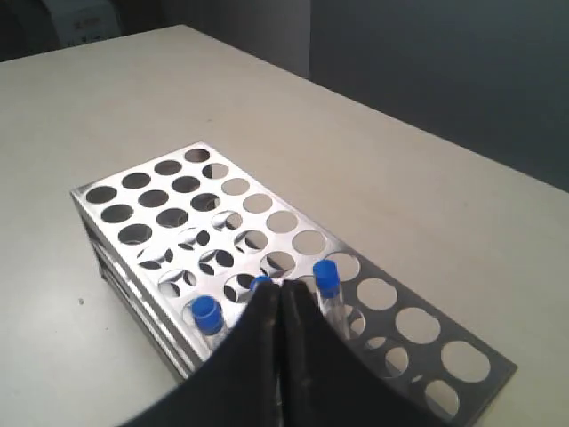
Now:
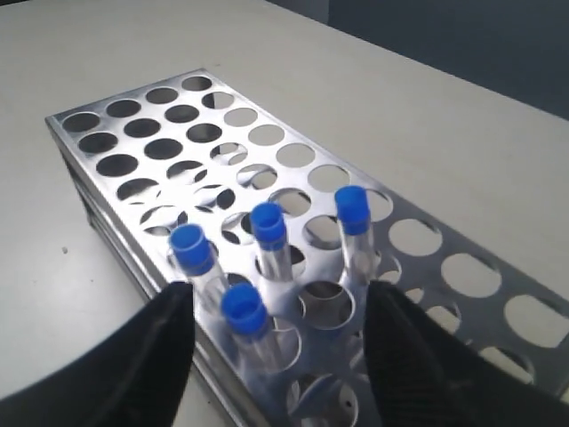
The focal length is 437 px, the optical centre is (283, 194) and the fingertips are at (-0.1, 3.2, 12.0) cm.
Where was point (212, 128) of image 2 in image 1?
[212, 197]
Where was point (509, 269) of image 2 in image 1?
[447, 320]
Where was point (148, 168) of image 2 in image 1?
[161, 237]
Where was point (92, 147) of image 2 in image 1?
[112, 217]
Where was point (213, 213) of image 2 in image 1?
[216, 275]
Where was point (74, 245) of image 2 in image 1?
[87, 296]
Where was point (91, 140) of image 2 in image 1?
[111, 212]
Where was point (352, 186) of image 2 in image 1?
[326, 259]
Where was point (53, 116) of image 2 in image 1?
[77, 189]
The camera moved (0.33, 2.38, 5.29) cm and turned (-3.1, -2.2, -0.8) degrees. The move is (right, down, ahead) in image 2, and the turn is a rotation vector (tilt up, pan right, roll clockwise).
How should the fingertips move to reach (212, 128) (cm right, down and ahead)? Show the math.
Match in image 1: (212, 197)
Lens distortion: small
Without the rotation = (212, 197) rotated by (3.1, 2.2, 0.8) degrees = (229, 173)
Shift in y = 173 − 128 = 45 px
Pixels from centre = 173 − 194 = -21 px
Depth = (focal length × move down − pixels from centre × move ahead) ÷ shift = (437 × 2.38 − (-21) × 5.29) ÷ 45 = (1040.06 − (-111.09)) ÷ 45 = 1151.15 ÷ 45 = 25.6 cm
Right of the camera = (x − centre x) × depth ÷ focal length = (212 − 283) × 25.6 ÷ 437 = -4.2 cm
Down from the camera = (y − centre y) × depth ÷ focal length = (128 − 194) × 25.6 ÷ 437 = -3.9 cm
Offset = (right, down, depth) − fingertips = (-4.2, -3.9, 25.6) − (-0.1, 3.2, 12.0) = (-4.1, -7.1, 13.6) cm
Is that point where the fingertips would close? no
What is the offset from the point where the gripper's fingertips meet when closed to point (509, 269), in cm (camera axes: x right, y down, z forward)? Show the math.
Match in image 1: (447, 320)
Lens distortion: small
Without the rotation = (447, 320) rotated by (3.1, 2.2, 0.8) degrees = (462, 299)
Shift in x = 462 − 509 = -47 px
Pixels from centre = 462 − 283 = 179 px
Depth = (focal length × move right − pixels from centre × move ahead) ÷ shift = (437 × 0.33 − 179 × 5.29) ÷ (-47) = (144.21 − 946.91) ÷ (-47) = -802.7 ÷ (-47) = 17.1 cm
Right of the camera = (x − centre x) × depth ÷ focal length = (509 − 283) × 17.1 ÷ 437 = 8.8 cm
Down from the camera = (y − centre y) × depth ÷ focal length = (269 − 194) × 17.1 ÷ 437 = 2.9 cm
Offset = (right, down, depth) − fingertips = (8.8, 2.9, 17.1) − (-0.1, 3.2, 12.0) = (8.9, -0.3, 5.1) cm
Is that point where the fingertips would close? no
